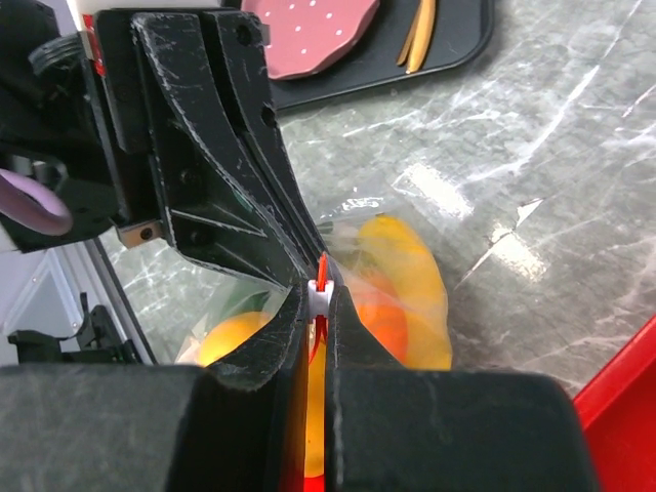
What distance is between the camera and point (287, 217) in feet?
0.52

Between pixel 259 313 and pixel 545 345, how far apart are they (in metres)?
0.22

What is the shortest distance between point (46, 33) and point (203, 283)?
1.134ft

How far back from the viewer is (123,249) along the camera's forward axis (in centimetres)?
59.0

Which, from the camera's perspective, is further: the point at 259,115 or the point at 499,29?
the point at 499,29

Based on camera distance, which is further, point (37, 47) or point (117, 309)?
point (117, 309)

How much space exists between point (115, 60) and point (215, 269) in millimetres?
89

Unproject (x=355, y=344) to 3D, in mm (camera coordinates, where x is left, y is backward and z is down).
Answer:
(-4, -89, 22)

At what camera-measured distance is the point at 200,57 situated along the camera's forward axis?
14.7cm

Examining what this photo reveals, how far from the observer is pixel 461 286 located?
338mm

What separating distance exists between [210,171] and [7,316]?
0.79 metres

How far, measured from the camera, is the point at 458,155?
359 millimetres

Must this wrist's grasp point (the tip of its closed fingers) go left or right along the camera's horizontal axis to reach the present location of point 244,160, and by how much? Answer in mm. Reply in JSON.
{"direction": "left", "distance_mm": 30}

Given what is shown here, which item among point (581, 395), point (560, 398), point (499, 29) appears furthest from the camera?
point (499, 29)

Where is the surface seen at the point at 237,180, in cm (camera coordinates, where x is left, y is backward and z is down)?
(3.7, -15.0, -2.3)

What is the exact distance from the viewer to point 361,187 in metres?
0.40

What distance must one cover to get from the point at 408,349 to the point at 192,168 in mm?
146

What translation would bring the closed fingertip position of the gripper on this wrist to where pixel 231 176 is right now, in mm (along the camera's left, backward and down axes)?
(34, 0, -43)

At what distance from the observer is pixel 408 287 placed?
25.8 centimetres

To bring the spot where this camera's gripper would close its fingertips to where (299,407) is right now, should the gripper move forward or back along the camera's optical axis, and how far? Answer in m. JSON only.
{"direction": "back", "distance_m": 0.062}

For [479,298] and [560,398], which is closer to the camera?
[560,398]

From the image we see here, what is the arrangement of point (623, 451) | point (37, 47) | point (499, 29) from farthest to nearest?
1. point (499, 29)
2. point (623, 451)
3. point (37, 47)

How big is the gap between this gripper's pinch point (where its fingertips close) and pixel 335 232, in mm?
135

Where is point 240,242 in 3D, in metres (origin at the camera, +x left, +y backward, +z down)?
(0.042, -0.176, -0.001)

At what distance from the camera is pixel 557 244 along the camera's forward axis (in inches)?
12.11

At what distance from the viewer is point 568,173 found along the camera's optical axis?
31.2 cm

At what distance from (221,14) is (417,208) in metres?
0.25
